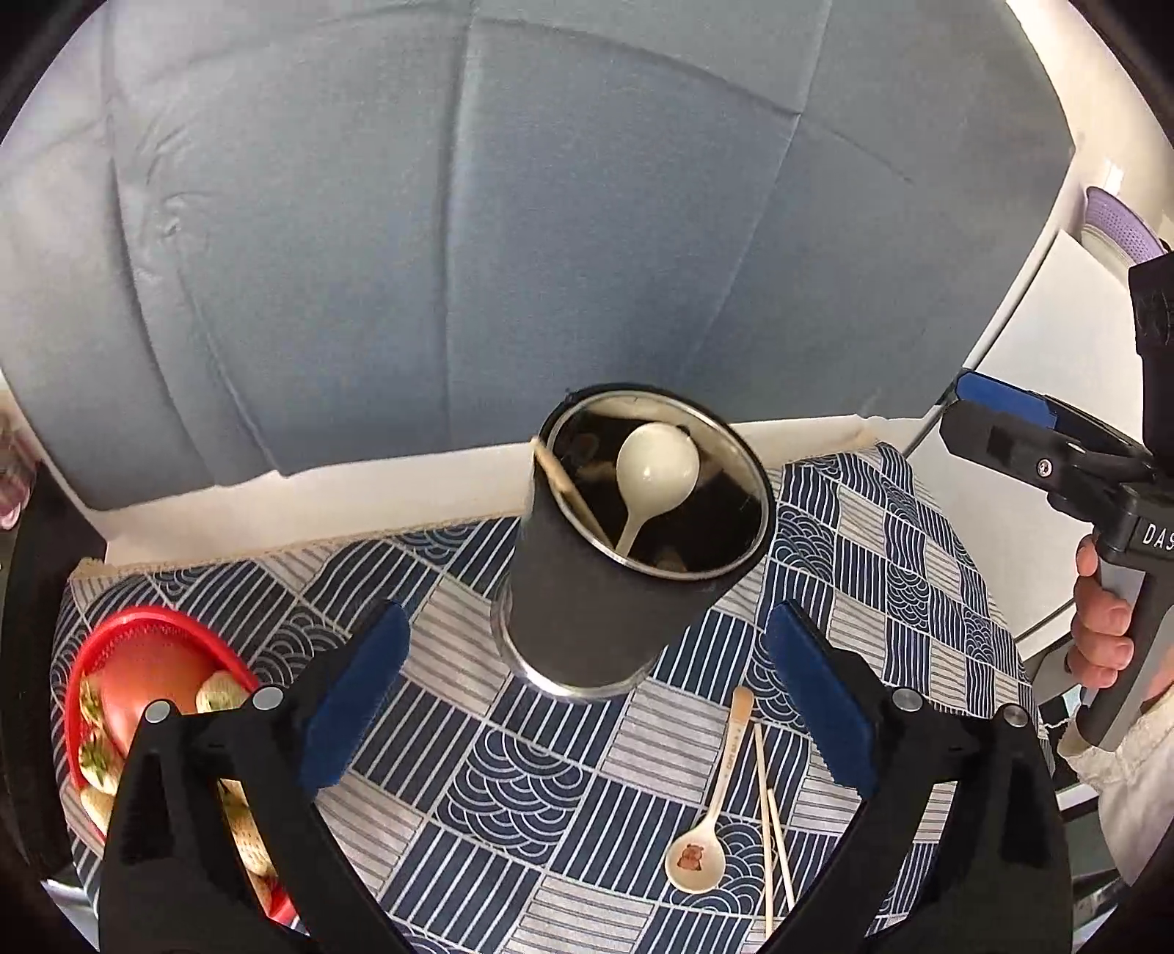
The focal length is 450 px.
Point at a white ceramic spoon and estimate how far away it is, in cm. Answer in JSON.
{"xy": [658, 461], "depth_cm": 21.7}
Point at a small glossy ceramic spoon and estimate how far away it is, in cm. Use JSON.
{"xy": [695, 859], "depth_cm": 20.1}
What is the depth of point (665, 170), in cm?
21.5
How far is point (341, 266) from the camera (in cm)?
19.9
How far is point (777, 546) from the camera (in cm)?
38.0
